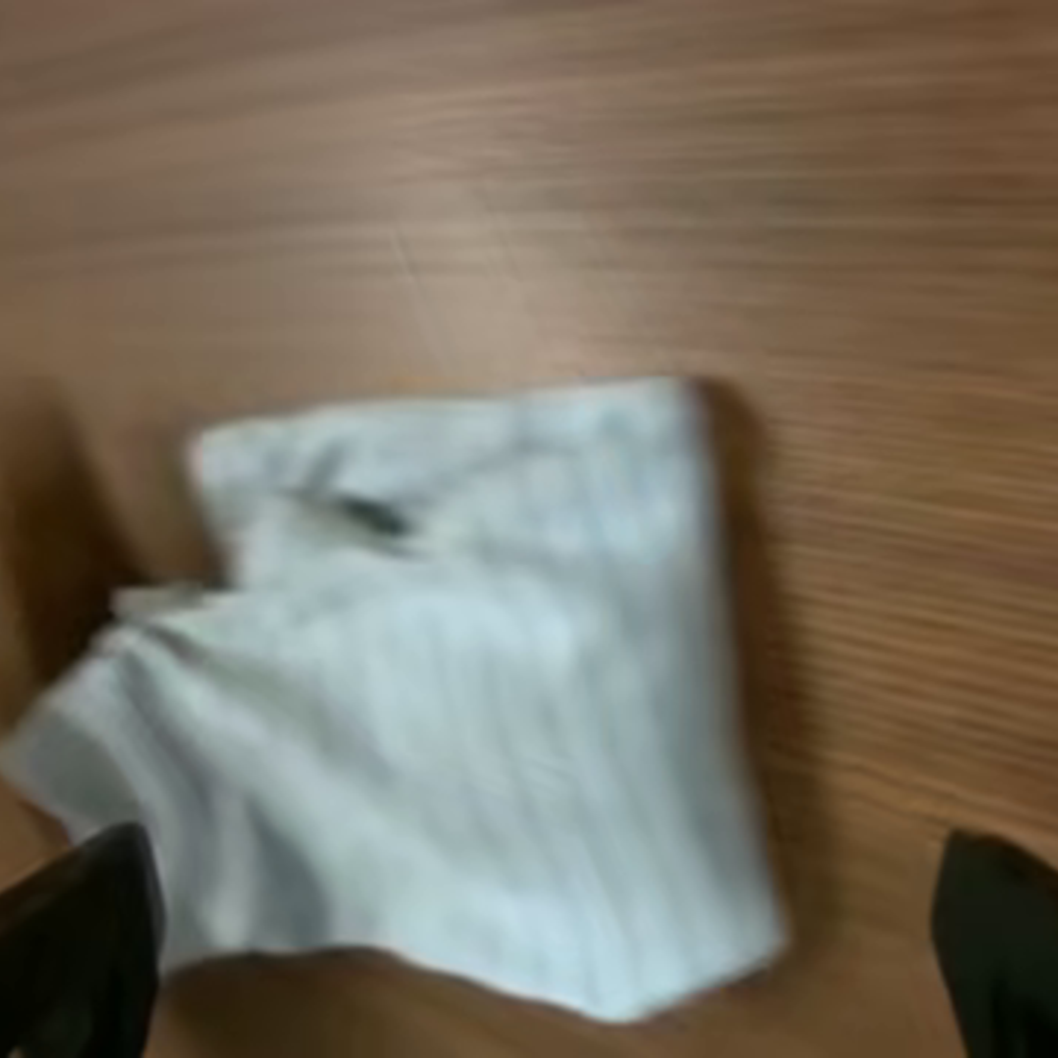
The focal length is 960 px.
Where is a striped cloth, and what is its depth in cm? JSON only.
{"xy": [407, 733], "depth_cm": 20.8}
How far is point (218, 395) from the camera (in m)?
0.251
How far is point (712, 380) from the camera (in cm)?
18.3
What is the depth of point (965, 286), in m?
0.160
